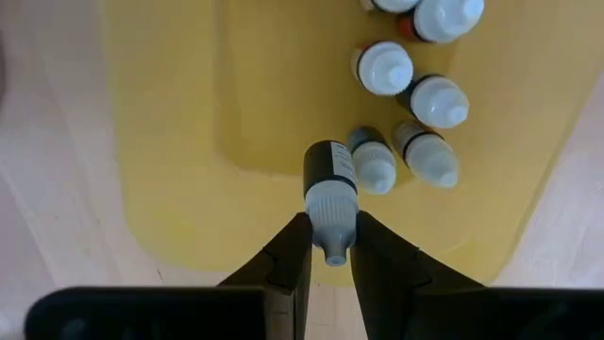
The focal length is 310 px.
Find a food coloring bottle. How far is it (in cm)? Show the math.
Location: (414, 94)
Edge pixels: (420, 121), (454, 83)
Size in the image = sqrt((454 - 420)**2 + (121 - 83)**2) = 51 px
True size ~ 1.8 cm
Depth = focal length * true size / size in the image = 310 * 1.8 / 51 = 10.9 cm
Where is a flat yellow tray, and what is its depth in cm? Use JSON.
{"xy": [189, 142], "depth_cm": 17.0}
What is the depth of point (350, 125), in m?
0.16
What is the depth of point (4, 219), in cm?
19.4
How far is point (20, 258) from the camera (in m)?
0.20
